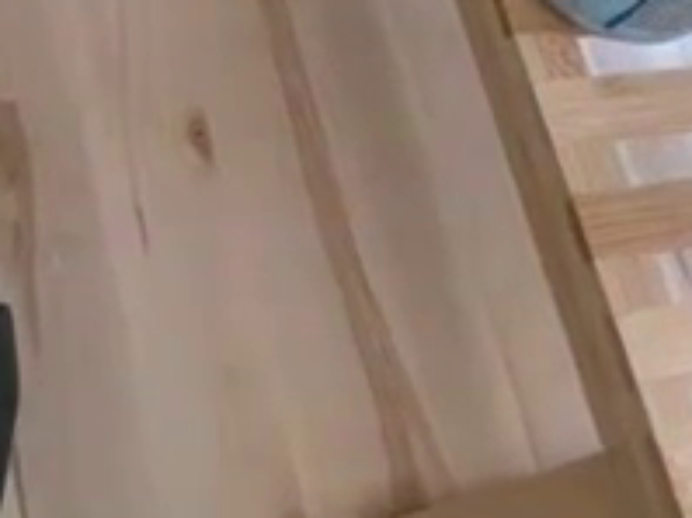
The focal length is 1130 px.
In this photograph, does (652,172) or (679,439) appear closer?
(679,439)

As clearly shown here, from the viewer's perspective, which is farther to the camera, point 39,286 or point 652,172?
point 39,286

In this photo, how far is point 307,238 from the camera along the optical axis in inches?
15.81

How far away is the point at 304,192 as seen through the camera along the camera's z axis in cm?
40.7

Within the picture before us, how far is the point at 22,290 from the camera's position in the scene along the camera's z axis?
0.360 metres

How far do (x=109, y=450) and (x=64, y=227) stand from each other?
0.074 m

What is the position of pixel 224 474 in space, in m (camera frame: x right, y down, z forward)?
(-0.039, 0.068, 0.364)

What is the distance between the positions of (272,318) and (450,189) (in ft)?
0.294

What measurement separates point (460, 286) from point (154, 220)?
4.50 inches

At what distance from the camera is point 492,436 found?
0.402 metres

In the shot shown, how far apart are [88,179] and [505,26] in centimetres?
17.9

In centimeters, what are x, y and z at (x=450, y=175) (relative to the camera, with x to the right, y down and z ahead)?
(4.0, -3.2, 43.1)

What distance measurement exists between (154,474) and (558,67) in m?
0.186

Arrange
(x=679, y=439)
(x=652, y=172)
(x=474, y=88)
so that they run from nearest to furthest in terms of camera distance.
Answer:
(x=679, y=439)
(x=652, y=172)
(x=474, y=88)

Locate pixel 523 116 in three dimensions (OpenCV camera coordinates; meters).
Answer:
(0.039, -0.032, 0.250)

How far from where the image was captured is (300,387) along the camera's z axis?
15.07 inches

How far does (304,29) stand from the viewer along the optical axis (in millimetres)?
429

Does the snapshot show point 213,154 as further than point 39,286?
Yes

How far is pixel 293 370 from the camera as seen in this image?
38.4 cm

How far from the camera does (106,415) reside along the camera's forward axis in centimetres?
35.7

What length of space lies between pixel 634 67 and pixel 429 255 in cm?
16.7

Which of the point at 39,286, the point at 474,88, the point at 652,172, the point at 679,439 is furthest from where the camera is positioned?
the point at 474,88

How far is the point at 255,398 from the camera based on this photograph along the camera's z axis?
37.6 cm
